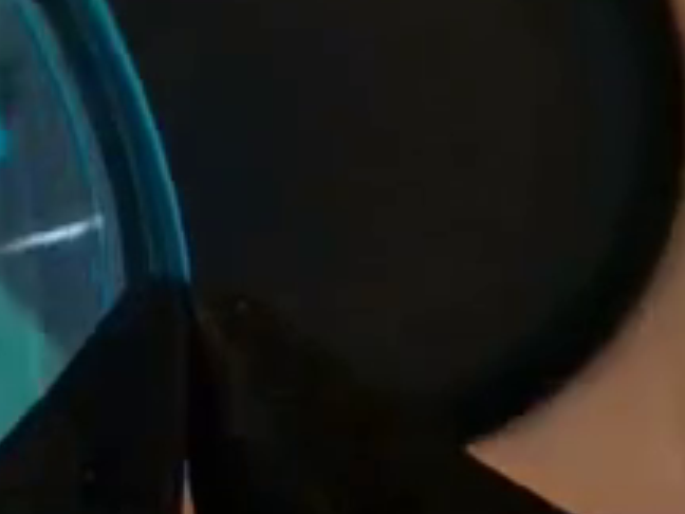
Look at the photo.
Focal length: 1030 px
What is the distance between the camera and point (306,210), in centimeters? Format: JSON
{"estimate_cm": 31.8}
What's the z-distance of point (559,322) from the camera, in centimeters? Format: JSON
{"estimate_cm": 32.9}
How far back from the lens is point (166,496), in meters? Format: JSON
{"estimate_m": 0.063}
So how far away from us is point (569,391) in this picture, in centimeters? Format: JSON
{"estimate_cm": 34.2}
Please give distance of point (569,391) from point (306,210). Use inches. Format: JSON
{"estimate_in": 3.9}
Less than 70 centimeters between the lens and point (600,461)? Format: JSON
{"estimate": true}
